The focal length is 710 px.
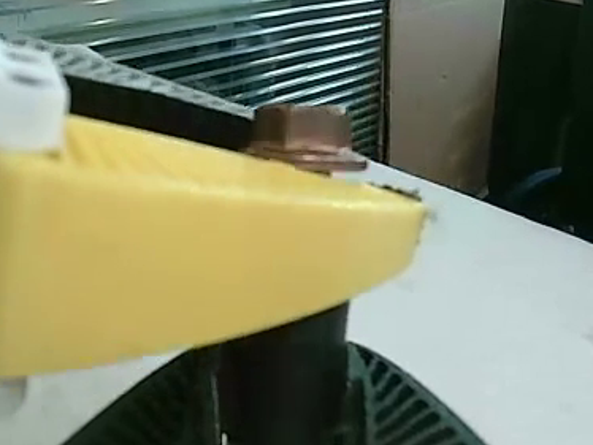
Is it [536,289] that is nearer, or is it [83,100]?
[83,100]

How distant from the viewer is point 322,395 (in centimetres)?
12.0

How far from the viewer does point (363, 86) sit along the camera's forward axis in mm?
1338

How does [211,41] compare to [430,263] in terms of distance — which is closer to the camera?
[430,263]

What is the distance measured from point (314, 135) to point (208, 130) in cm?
2.1

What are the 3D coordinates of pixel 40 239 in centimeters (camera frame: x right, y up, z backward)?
(-2.5, -0.2, -6.9)

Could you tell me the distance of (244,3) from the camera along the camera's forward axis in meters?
1.095

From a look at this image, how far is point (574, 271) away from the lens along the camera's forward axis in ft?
1.460

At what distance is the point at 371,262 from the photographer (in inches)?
4.18

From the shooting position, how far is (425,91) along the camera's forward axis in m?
1.486

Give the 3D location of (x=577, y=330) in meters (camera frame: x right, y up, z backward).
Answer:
(0.153, -0.059, -0.386)

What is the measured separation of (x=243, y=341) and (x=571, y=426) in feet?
0.808

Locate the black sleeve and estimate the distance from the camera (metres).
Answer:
[279, 409], 0.119 metres

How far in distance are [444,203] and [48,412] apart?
32.1 centimetres

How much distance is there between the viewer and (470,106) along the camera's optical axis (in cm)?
165.1

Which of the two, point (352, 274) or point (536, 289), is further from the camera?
point (536, 289)

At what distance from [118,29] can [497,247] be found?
0.678 m

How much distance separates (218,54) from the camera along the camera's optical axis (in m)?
1.084
